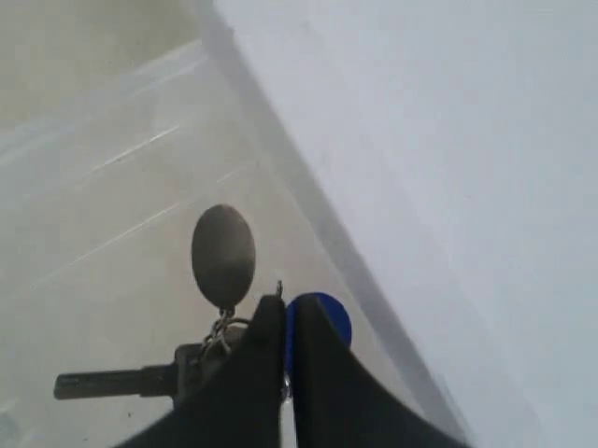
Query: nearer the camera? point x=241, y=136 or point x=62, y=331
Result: point x=62, y=331
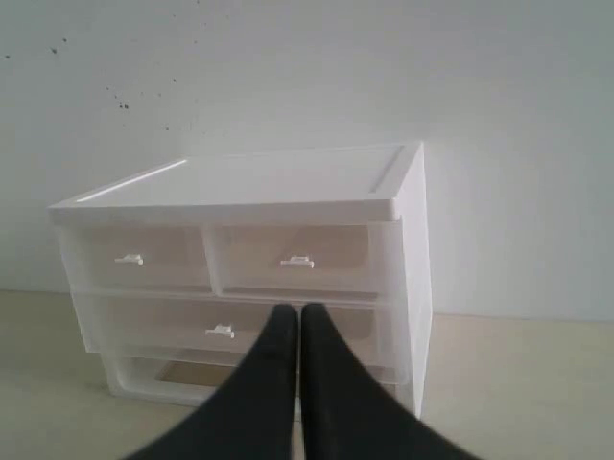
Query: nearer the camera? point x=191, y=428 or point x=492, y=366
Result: point x=191, y=428
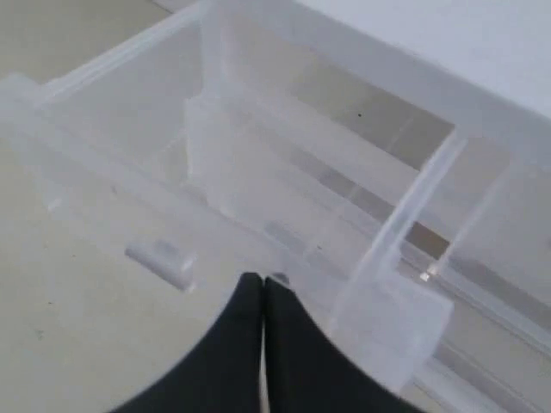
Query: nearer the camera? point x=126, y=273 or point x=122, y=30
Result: point x=126, y=273
